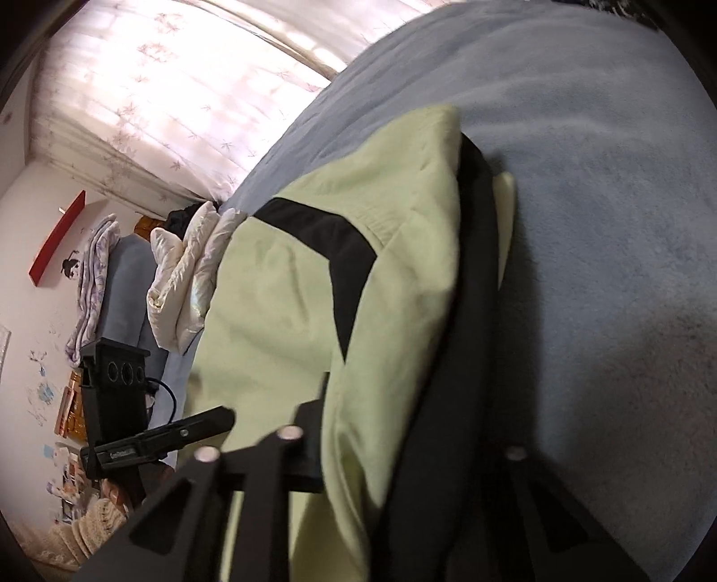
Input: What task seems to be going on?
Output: A garment seems to be getting folded on a bed.
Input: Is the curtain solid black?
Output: No, it's pale with a floral pattern.
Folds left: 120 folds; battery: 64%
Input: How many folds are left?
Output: There are 120 folds left.
Input: Identify the one closer to the camera: the garment at x=278, y=287 or the cream quilted jacket at x=188, y=269.
Output: garment
Input: does the point at x=513, y=401 sit further than 14 centimeters away from the lens
Output: No
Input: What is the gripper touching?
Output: The gripper at the bottom appears to be touching the pale green and black garment.
